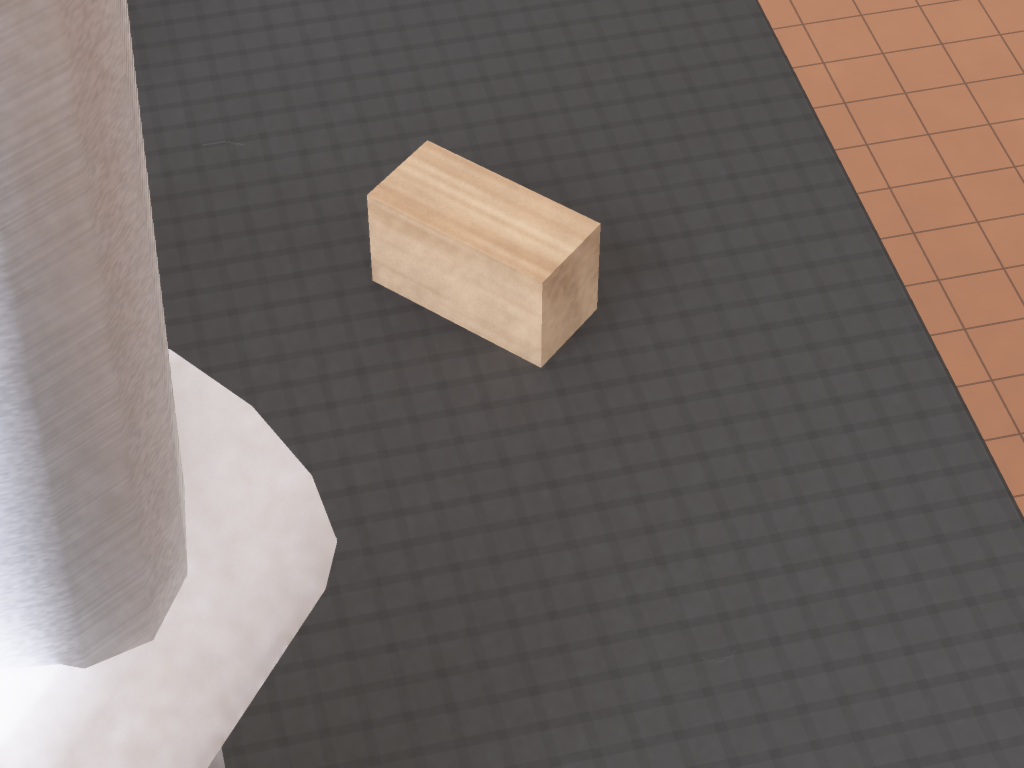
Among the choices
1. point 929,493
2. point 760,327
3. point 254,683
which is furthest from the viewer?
point 760,327

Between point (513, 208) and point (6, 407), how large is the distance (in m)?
0.338

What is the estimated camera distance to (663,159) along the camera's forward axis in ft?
2.225

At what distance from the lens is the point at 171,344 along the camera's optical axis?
625 mm

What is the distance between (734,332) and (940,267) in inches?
48.21

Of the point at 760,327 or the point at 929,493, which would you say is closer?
the point at 929,493

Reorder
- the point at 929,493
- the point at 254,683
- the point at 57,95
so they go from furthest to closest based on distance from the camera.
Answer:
the point at 929,493 → the point at 254,683 → the point at 57,95

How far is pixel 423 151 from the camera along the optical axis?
2.064 ft

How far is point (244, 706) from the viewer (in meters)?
0.377

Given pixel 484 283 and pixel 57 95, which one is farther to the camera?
pixel 484 283

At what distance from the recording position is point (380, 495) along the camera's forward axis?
0.587 metres

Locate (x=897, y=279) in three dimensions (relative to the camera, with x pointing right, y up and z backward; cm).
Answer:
(11.5, 3.1, -64.3)

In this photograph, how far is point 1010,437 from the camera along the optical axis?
66.43 inches

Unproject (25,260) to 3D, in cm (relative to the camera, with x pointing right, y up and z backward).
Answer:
(-6.1, 1.5, -26.9)

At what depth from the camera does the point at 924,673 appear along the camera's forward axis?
1.798ft

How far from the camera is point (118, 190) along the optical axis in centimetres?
27.9

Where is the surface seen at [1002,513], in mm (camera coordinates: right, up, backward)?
(132, -35, -583)

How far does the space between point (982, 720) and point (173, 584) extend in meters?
0.263

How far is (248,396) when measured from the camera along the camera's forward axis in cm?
61.1

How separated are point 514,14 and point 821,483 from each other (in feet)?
0.723

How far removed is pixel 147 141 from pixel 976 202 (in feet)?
4.244

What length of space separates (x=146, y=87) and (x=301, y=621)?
35.0 cm
